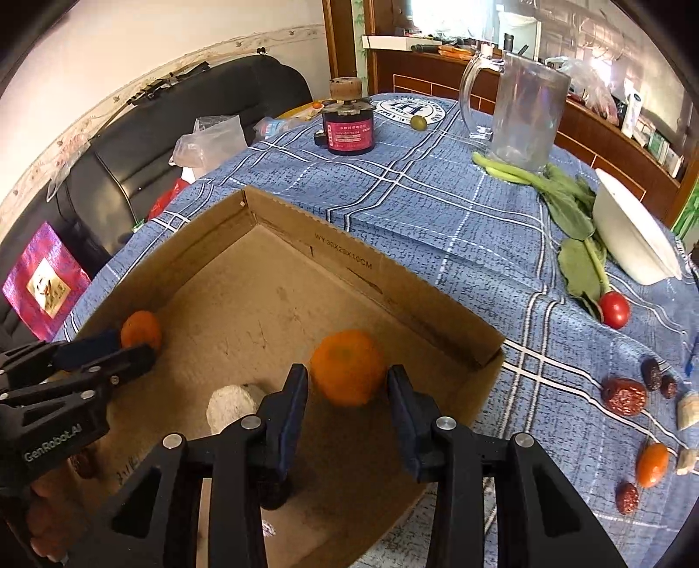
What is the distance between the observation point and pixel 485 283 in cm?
16.4

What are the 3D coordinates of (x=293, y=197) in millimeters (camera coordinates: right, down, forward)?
(-46, -93, 224)

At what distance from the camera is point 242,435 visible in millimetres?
66

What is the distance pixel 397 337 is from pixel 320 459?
78 millimetres

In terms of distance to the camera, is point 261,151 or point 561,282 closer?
point 561,282

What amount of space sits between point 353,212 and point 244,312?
0.350 feet

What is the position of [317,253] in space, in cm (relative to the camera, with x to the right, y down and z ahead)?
(-1.8, -3.1, 17.1)

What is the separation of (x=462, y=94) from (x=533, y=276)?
0.21 meters

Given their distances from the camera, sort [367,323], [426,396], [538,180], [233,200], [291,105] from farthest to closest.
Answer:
[291,105] → [538,180] → [233,200] → [367,323] → [426,396]

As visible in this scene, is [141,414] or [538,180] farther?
[538,180]

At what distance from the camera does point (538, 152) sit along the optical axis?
20.5cm

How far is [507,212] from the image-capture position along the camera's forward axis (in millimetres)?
201

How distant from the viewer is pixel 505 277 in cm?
15.1

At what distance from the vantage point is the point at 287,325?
156 millimetres

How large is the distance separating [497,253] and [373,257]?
94mm

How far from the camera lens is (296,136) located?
29.4cm

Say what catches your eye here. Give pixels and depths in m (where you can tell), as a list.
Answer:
- red tomato (614,309)
- glass pitcher (522,118)
- small orange fruit (651,464)
- blue checked tabletop (437,210): 0.207 m
- cardboard box (371,280): 0.146 m

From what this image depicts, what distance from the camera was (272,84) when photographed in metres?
0.80
